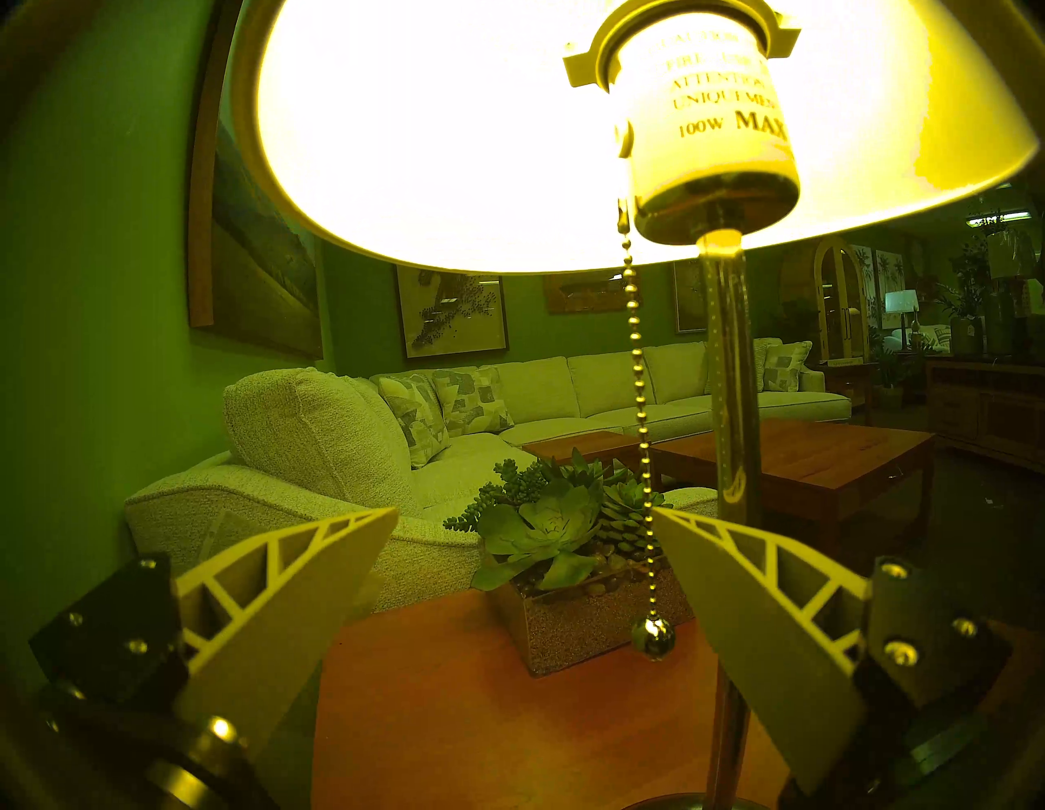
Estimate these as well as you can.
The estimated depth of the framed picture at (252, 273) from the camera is 95.3 centimetres.
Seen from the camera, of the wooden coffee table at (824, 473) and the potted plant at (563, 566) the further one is the wooden coffee table.
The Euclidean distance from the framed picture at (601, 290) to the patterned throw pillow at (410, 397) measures 188.0 centimetres.
